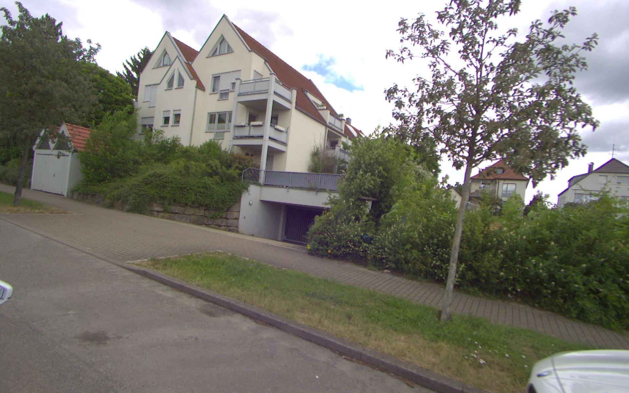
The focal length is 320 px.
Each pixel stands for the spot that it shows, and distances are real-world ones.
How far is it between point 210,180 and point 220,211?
1.61 m

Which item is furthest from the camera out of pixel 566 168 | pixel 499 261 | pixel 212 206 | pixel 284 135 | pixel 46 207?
pixel 284 135

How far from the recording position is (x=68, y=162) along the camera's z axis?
17.1m

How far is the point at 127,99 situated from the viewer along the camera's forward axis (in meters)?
23.2

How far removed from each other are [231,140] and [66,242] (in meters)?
14.4

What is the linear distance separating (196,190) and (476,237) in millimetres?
12954

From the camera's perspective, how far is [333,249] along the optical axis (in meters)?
8.45

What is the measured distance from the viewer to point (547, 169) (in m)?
3.03

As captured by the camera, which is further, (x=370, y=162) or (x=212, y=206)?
(x=212, y=206)

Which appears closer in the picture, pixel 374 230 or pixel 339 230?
pixel 339 230

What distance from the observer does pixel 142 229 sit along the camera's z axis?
10.1 meters

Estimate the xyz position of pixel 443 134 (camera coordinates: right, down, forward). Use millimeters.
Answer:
(2016, -1074, 5109)

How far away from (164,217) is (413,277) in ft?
39.0

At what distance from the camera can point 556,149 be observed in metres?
3.21

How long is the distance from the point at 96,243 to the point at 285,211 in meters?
14.0

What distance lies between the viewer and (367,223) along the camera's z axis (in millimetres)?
9991

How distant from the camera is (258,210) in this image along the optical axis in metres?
19.3

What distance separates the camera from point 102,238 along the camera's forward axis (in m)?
8.27

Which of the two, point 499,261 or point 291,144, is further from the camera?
point 291,144

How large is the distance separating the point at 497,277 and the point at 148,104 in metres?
29.3

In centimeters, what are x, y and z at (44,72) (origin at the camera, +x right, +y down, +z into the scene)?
(-908, -428, 1080)

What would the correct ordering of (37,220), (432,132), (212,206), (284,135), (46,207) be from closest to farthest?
(432,132) → (37,220) → (46,207) → (212,206) → (284,135)

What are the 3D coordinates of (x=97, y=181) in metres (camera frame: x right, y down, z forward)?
(-11.01, -1.16, 16.27)
